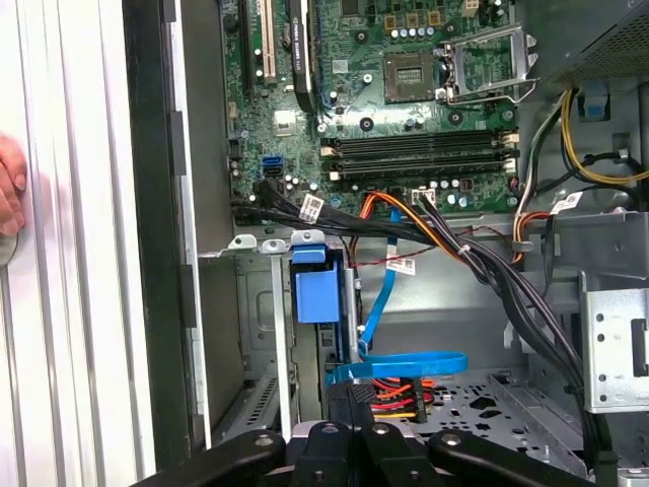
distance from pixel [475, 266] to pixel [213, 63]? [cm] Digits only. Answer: 25.2
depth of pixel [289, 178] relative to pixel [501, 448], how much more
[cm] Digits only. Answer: 23.8
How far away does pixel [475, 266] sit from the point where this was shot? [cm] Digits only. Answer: 28.3
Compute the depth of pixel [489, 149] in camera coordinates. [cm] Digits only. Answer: 33.5
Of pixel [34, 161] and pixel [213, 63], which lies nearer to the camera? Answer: pixel [213, 63]
